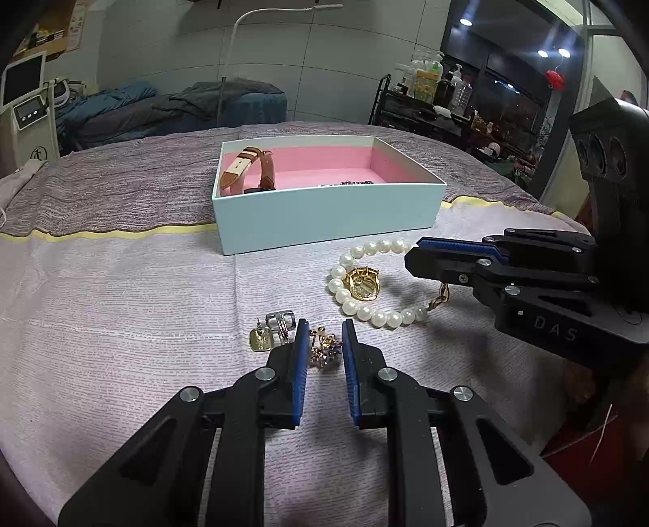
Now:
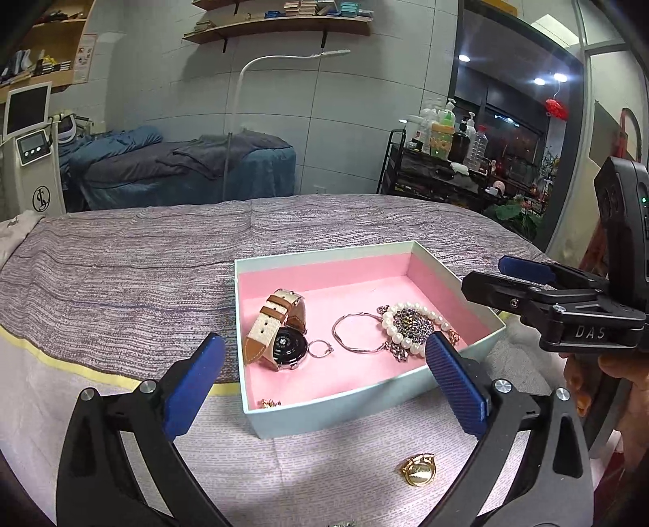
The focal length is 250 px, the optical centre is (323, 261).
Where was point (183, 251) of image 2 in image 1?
[179, 157]
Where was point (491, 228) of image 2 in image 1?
[466, 158]
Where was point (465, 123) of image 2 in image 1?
[451, 73]
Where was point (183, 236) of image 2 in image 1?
[179, 149]
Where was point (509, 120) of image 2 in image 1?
[510, 86]
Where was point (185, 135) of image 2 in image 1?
[179, 87]
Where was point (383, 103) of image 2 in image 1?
[374, 54]
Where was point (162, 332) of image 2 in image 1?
[158, 202]
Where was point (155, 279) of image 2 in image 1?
[155, 174]
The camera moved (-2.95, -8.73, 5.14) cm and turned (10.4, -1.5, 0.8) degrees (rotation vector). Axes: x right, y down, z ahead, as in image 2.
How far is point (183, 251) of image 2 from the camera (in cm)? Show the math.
Match in image 1: (179, 157)
Lens distortion: too large to triangulate
Depth by eye ~ 30.4 cm
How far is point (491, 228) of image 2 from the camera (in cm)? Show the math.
Match in image 1: (466, 158)
Lens distortion: too large to triangulate
Depth by eye ~ 49.3 cm
